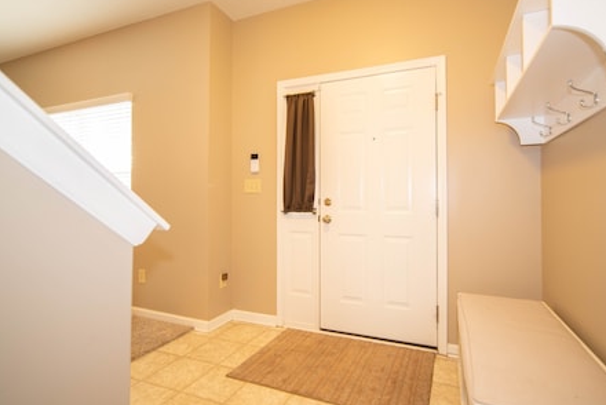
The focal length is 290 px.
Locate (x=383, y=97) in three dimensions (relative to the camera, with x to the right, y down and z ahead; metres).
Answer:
(0.66, -0.83, 2.20)

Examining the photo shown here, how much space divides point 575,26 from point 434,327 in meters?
1.95

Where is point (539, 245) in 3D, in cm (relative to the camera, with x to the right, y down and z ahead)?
(158, 28, 178)

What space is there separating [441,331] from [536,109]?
1.58 m

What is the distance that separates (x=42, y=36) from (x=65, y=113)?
775 millimetres

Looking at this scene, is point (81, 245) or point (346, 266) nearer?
point (81, 245)

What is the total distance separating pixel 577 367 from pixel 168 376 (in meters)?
2.16

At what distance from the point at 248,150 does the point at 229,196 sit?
1.54 feet

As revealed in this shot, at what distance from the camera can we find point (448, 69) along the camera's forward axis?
200cm

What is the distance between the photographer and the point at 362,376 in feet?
5.98

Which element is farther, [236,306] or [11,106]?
[236,306]

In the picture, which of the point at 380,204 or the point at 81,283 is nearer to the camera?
the point at 81,283

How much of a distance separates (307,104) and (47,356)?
86.1 inches

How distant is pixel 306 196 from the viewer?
2.45m

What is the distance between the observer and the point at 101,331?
0.79m

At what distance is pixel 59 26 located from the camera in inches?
120

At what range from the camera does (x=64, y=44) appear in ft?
11.1

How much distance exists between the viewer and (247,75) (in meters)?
2.74

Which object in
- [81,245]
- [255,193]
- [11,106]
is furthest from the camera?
[255,193]

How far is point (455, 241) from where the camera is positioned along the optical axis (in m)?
2.00

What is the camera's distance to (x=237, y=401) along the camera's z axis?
1695mm

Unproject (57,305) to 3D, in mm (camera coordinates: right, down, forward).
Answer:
(-535, 225, 710)

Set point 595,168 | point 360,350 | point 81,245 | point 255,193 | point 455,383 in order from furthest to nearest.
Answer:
1. point 255,193
2. point 360,350
3. point 455,383
4. point 595,168
5. point 81,245
